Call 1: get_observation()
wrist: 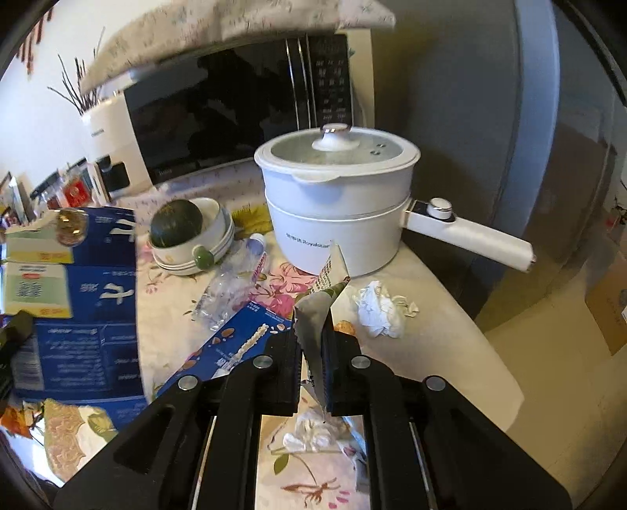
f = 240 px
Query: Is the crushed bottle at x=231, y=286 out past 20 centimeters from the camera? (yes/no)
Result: yes
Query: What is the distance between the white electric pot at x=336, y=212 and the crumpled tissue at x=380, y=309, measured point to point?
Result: ~12.3 centimeters
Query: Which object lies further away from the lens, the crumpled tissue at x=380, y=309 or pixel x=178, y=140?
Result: pixel x=178, y=140
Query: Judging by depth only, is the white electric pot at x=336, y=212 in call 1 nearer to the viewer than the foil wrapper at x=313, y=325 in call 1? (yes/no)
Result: no
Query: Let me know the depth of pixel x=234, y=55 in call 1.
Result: ~29.5 centimeters
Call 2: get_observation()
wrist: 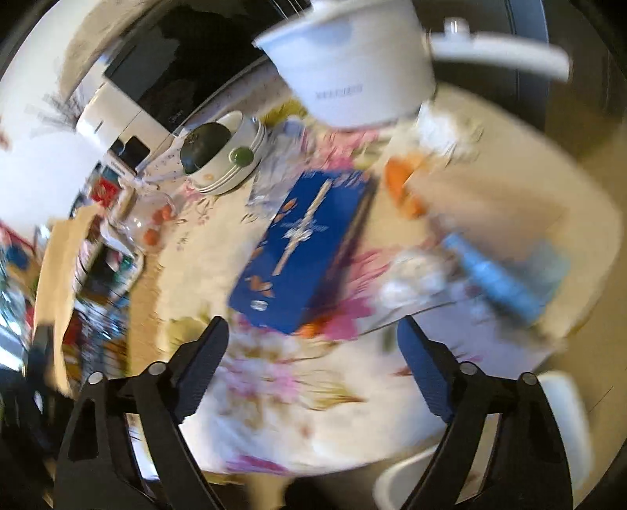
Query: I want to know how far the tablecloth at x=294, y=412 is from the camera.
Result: ~18.6 centimeters
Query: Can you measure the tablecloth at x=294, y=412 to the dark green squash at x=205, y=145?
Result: ~38.7 centimeters
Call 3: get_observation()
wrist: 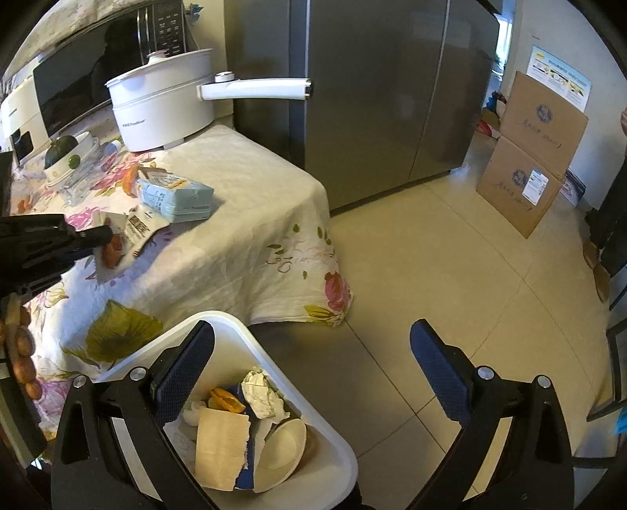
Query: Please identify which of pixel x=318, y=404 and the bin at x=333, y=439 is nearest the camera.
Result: the bin at x=333, y=439
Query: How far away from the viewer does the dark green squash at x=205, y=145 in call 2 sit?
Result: ~33.4 centimeters
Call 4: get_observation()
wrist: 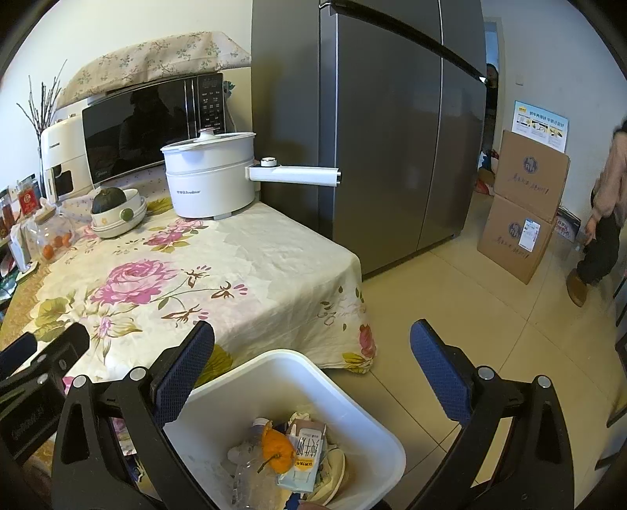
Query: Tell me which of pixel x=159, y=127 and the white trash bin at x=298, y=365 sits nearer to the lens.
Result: the white trash bin at x=298, y=365
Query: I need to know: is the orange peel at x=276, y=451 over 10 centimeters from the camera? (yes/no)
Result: yes
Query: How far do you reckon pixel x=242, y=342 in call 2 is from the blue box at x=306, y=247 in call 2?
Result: ~13.2 centimeters
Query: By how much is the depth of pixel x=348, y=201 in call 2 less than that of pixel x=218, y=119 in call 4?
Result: 35.9 centimeters
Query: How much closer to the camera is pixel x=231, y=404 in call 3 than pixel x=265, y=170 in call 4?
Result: 19.7 centimeters
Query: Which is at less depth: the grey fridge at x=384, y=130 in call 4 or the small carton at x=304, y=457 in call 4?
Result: the small carton
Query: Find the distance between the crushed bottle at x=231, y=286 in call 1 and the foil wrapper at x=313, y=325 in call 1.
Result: ~25.4 centimeters
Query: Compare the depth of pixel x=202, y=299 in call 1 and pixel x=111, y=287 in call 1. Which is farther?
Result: pixel x=202, y=299 in call 1
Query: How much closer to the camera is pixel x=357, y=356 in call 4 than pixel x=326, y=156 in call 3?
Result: 9.4 centimeters
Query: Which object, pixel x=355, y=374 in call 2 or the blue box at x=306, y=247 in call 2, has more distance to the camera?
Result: the blue box at x=306, y=247 in call 2
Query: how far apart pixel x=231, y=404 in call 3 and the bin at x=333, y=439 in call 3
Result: ~20.2 centimeters
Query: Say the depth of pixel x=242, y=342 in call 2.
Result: ~24.8 centimeters
